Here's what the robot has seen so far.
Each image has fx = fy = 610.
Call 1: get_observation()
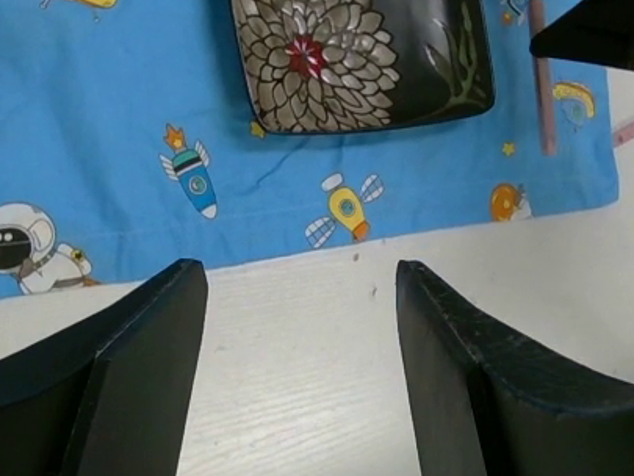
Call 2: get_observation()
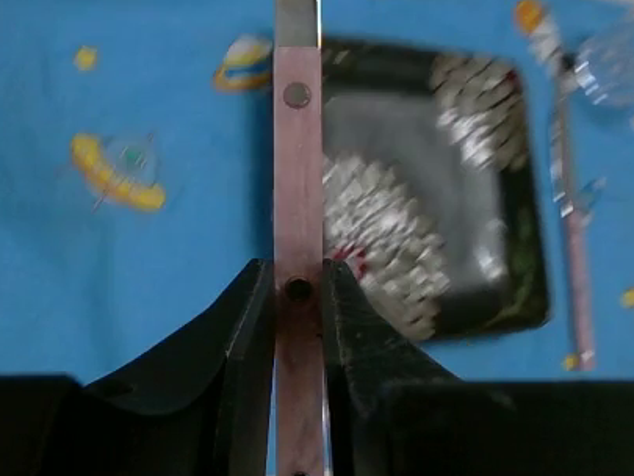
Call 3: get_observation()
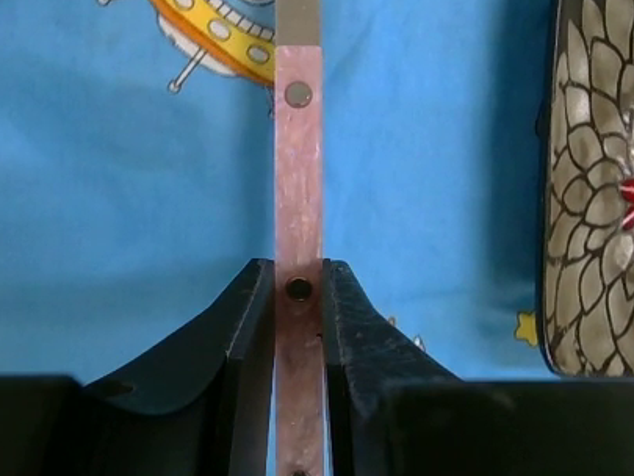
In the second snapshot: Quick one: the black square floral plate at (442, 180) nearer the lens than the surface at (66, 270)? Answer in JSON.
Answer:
{"result": false}
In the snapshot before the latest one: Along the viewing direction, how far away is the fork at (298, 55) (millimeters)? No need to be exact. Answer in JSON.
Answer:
{"result_mm": 144}
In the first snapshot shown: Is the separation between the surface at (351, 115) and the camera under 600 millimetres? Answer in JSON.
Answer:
{"result": true}
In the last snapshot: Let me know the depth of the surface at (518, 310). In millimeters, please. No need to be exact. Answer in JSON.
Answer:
{"result_mm": 196}
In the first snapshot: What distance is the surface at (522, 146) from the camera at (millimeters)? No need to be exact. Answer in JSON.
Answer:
{"result_mm": 477}
